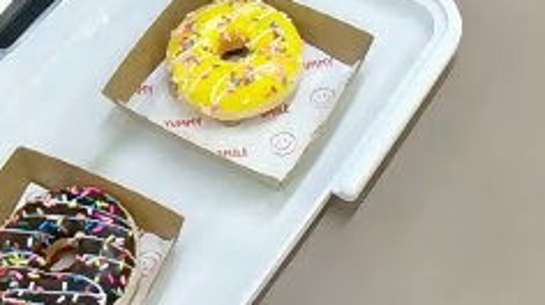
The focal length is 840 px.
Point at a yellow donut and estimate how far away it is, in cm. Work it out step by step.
Position in the image: (236, 54)
Opposite edges: (177, 87), (295, 28)
Span in pixels = √((295 - 177)² + (87 - 28)²) = 132 px
True span ≈ 9.0 cm
Distance = focal length × true span / span in pixels = 840 × 9.0 / 132 = 57.3 cm
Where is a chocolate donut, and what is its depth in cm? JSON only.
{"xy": [65, 246], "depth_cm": 49.9}
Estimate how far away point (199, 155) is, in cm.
55.3
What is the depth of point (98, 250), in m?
0.492
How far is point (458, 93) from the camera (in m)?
0.556
